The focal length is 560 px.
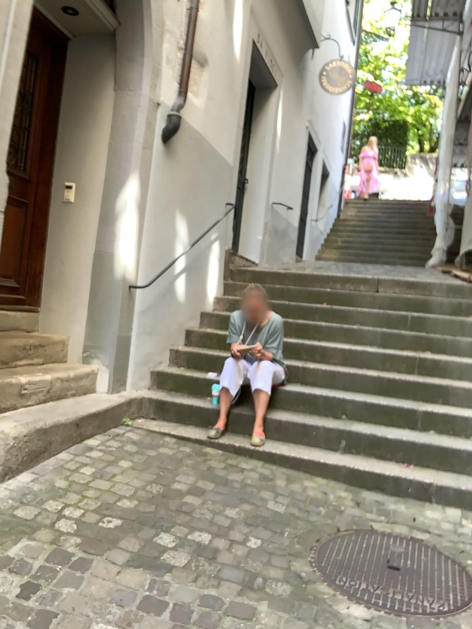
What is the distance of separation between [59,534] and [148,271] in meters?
2.59

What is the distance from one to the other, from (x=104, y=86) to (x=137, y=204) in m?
0.93

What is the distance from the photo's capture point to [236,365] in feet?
13.1

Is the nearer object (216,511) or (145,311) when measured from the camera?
(216,511)

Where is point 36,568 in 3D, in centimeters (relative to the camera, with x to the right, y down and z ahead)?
(-76, 97, 216)

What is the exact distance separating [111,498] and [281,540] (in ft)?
2.76

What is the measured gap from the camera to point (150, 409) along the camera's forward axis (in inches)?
168

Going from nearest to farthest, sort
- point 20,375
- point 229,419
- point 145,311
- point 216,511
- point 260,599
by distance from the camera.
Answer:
1. point 260,599
2. point 216,511
3. point 20,375
4. point 229,419
5. point 145,311

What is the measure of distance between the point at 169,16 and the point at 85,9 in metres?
0.75

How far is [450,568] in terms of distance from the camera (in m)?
2.52

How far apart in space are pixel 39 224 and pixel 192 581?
301cm

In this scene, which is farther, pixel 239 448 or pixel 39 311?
pixel 39 311

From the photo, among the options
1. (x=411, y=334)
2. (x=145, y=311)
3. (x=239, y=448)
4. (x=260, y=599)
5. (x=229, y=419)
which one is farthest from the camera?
(x=411, y=334)

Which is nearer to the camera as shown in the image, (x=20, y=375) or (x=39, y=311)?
(x=20, y=375)

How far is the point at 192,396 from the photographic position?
4417mm

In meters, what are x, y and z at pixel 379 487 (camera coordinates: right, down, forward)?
(0.84, 1.01, 3.29)

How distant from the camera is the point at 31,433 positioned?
2.93 meters

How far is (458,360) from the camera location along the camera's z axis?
4477 millimetres

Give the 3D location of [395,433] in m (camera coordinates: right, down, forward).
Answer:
(1.08, 0.80, 3.79)

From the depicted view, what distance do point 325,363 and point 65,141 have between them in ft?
8.81

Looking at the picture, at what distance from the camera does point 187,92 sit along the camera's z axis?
15.3 ft

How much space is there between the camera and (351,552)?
8.46 ft

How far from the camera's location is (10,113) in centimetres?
270
